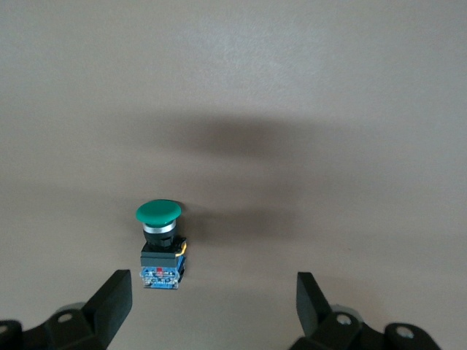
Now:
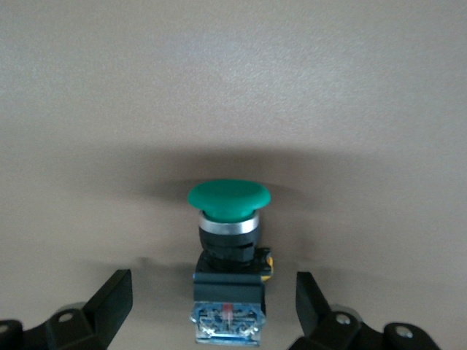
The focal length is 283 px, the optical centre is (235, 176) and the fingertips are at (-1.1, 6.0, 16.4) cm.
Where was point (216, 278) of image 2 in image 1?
[152, 255]
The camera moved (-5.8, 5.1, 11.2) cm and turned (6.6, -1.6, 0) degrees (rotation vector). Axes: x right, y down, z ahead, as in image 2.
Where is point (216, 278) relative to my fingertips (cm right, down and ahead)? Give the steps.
Same point in image 1: (152, 255)
Lens distortion: small
Without the rotation = (152, 255) rotated by (-6.6, 1.6, 0) degrees = (157, 291)
Disparity in x = 157 − 216 = -59 px
Pixels from centre = 157 − 235 = -78 px
Depth = (focal length × move right − pixels from centre × move ahead) ÷ disparity = (283 × (-5.8) − (-78) × 11.2) ÷ (-59) = (-1641.4 − (-873.6)) ÷ (-59) = -767.8 ÷ (-59) = 13.0 cm
Right of the camera = (x − centre x) × depth ÷ focal length = (216 − 235) × 13.0 ÷ 283 = -0.9 cm
Down from the camera = (y − centre y) × depth ÷ focal length = (278 − 176) × 13.0 ÷ 283 = 4.7 cm
Offset = (right, down, depth) − fingertips = (-0.9, 4.7, 13.0) − (-1.1, 6.0, 16.4) = (0.2, -1.3, -3.4) cm
Between the fingers? maybe
